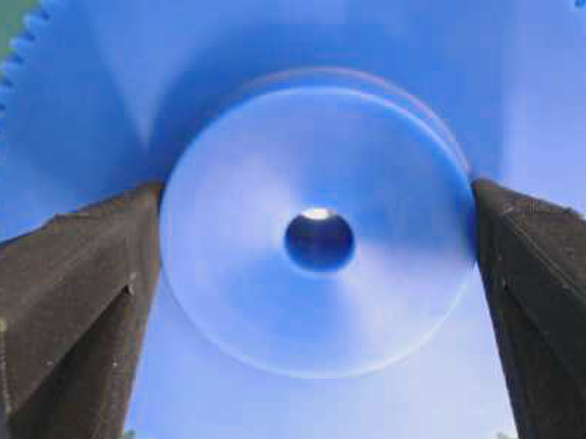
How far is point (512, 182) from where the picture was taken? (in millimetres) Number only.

170

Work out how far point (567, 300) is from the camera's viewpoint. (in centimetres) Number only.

10.8

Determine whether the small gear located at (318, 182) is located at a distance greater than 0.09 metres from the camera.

yes

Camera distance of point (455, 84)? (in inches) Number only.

6.5

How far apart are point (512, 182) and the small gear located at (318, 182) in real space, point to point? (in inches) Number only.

1.5

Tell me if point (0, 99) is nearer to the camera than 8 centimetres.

no

